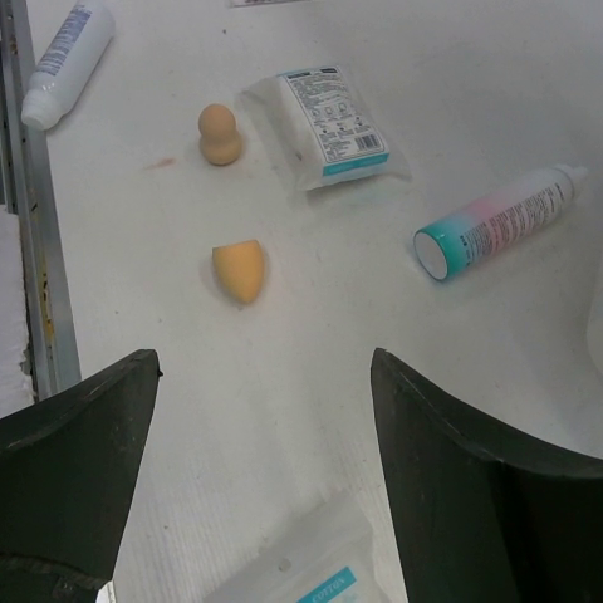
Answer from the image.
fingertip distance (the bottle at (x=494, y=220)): 288 millimeters.
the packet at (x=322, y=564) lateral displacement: Right by 29 millimeters.
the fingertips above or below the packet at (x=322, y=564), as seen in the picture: Above.
